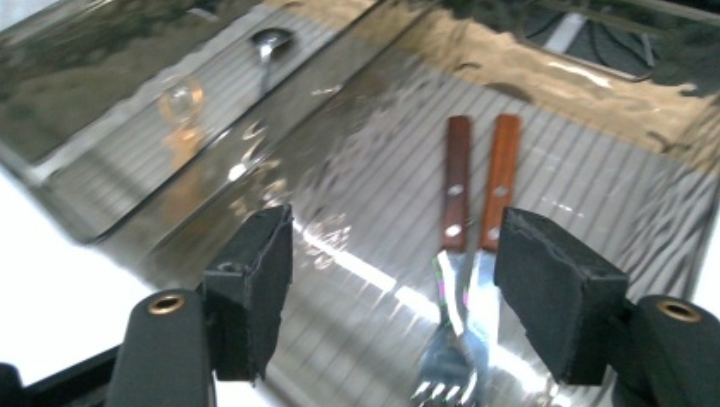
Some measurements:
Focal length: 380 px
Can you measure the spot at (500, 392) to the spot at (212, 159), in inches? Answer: Around 6.5 in, point to point.
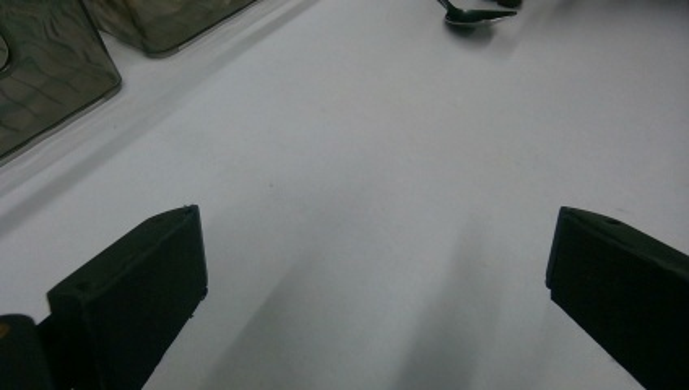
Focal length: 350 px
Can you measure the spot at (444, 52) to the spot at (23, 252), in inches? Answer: Around 8.8 in, point to point.
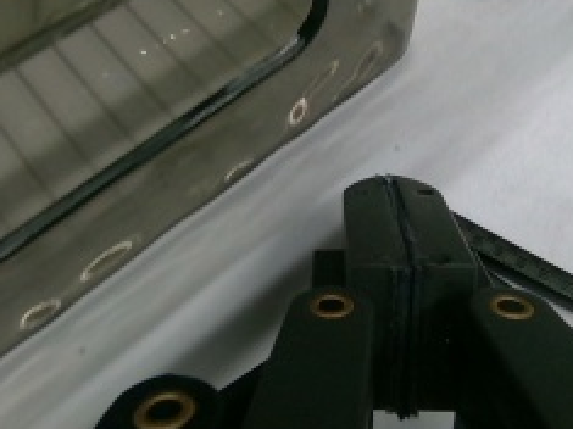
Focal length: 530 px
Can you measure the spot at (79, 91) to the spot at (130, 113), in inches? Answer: Around 0.6 in, point to point.
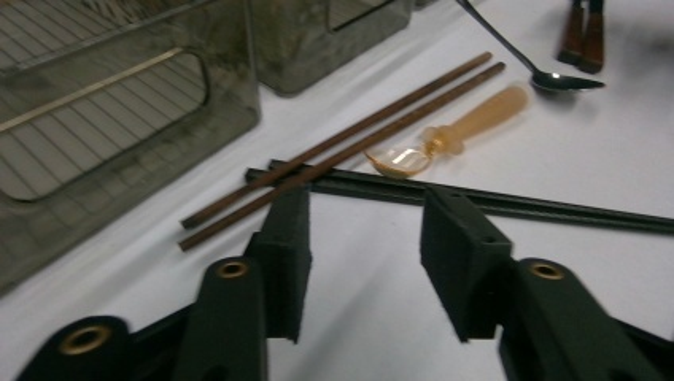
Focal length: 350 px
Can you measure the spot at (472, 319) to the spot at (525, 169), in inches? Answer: Around 6.0 in, point to point.
